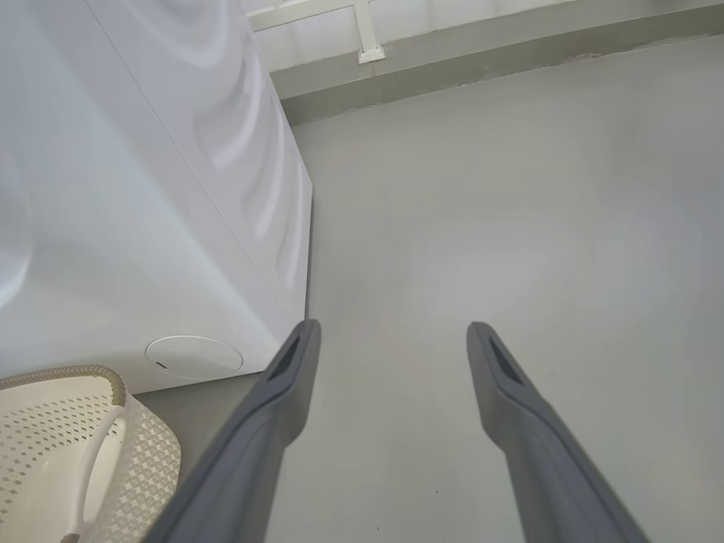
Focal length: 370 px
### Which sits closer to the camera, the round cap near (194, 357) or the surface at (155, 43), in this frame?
The surface at (155, 43).

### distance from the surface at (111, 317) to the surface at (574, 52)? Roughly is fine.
1027 mm.

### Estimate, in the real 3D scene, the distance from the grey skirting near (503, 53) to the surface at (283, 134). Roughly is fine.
572 mm.

